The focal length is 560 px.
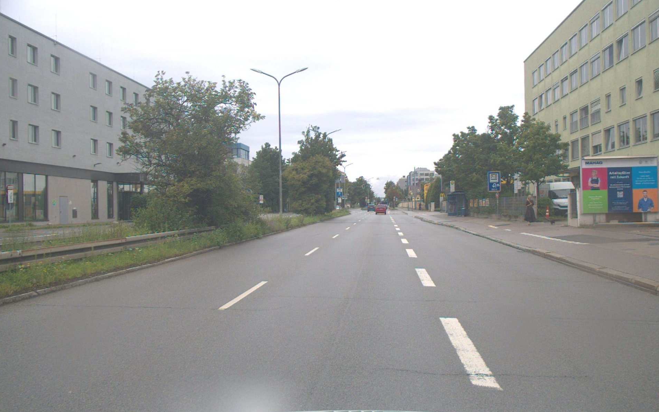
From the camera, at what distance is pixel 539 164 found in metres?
37.1

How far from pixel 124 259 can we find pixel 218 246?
635 centimetres

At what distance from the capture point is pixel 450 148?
56.3 m

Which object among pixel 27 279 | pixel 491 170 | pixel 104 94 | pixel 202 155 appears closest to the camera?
pixel 27 279

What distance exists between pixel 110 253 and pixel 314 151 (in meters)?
41.4

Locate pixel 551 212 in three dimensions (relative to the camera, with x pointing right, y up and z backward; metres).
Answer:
(14.93, -0.40, -37.51)

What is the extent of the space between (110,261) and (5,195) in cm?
3655

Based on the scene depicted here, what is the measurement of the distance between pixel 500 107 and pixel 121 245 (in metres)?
39.8

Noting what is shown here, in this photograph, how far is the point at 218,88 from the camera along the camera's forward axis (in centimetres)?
2087

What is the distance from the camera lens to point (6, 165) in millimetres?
42750

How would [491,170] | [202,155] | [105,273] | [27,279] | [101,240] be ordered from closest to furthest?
[27,279] < [105,273] < [101,240] < [202,155] < [491,170]

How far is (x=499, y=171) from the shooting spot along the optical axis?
44.8 meters

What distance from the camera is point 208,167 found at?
20.0 meters

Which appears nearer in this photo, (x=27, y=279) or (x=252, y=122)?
(x=27, y=279)

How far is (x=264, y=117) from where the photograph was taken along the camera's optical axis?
67.9 ft

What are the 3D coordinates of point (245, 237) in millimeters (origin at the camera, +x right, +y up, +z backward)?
(-3332, -1190, -22049)

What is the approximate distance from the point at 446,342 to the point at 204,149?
14.9 meters

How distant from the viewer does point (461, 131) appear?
186 feet

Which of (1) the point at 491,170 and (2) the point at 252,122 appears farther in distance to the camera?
(1) the point at 491,170

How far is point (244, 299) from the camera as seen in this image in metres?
9.11

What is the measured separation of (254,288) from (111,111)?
2157 inches

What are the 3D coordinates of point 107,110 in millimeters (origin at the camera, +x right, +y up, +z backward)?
(-23171, 9431, -58372)

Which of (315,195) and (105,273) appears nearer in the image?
(105,273)
